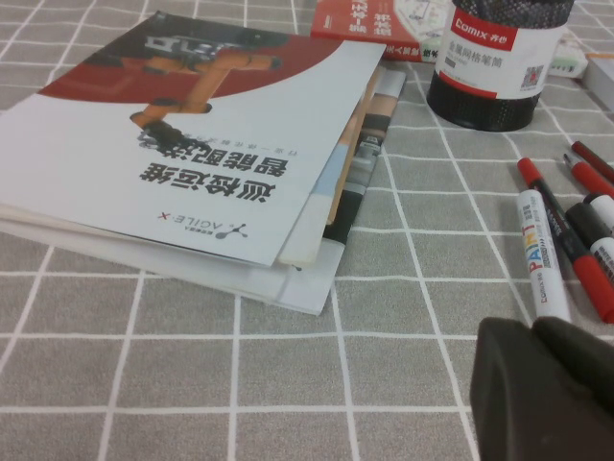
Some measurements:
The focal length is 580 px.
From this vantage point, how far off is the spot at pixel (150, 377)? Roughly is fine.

About 25 cm.

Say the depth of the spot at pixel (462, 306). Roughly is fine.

About 29 cm.

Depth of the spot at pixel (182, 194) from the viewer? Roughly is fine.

About 32 cm.

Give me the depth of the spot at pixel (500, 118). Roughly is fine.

About 43 cm.

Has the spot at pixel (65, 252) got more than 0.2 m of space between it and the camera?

Yes.

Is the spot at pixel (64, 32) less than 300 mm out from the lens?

No.

